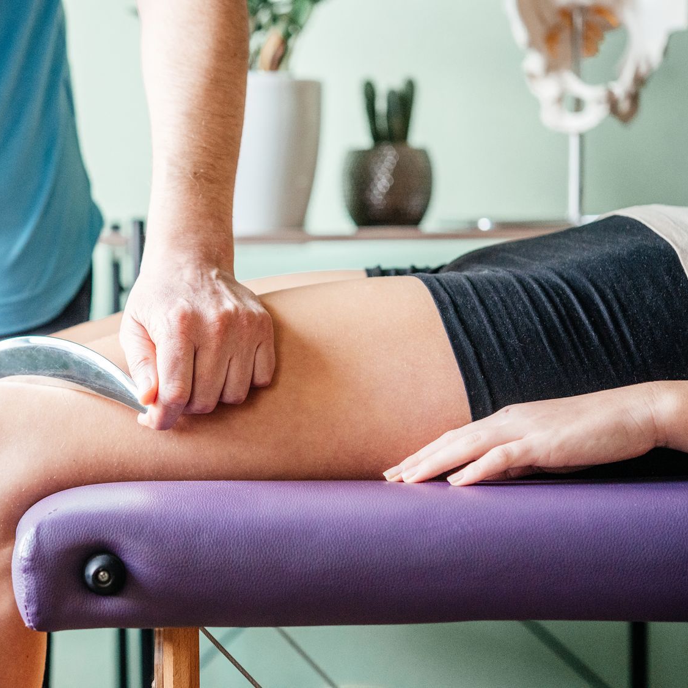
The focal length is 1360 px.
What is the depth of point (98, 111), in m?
1.886
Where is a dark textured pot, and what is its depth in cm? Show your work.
Pixel: (387, 184)
Opposite edges: (343, 193), (430, 175)
Size in the image = sqrt((430 - 343)**2 + (193 - 175)**2) = 89 px
Real size ~ 10.9 cm
Distance = focal length * real size / size in the image = 1360 * 10.9 / 89 = 166.6 cm
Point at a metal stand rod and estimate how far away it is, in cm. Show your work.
Pixel: (575, 139)
Opposite edges: (575, 223), (578, 7)
Size in the image = sqrt((578 - 575)**2 + (223 - 7)**2) = 216 px
Real size ~ 27.5 cm
Distance = focal length * real size / size in the image = 1360 * 27.5 / 216 = 173.1 cm
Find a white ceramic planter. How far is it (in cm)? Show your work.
Pixel: (276, 153)
Opposite edges: (264, 233), (286, 73)
Size in the image = sqrt((286 - 264)**2 + (233 - 73)**2) = 162 px
Real size ~ 19.3 cm
Distance = focal length * real size / size in the image = 1360 * 19.3 / 162 = 162.0 cm
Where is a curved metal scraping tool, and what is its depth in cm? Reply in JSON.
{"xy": [50, 368], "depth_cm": 97.3}
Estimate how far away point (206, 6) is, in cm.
109.6
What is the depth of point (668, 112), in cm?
186.1
